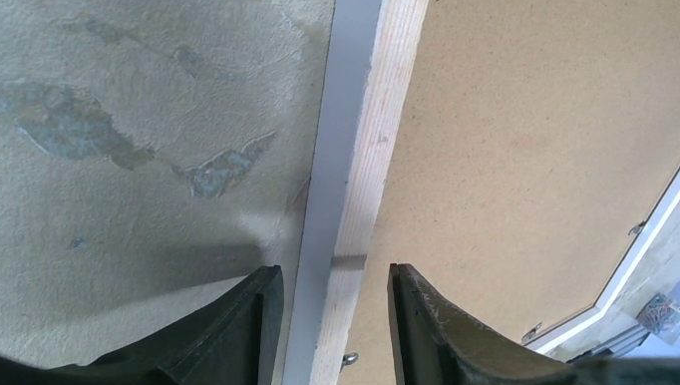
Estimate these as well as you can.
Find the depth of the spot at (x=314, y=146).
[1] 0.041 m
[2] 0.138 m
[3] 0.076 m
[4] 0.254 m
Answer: [2]
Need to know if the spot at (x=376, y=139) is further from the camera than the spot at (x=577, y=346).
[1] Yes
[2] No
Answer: [2]
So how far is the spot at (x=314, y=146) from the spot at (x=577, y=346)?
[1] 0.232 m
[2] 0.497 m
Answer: [2]
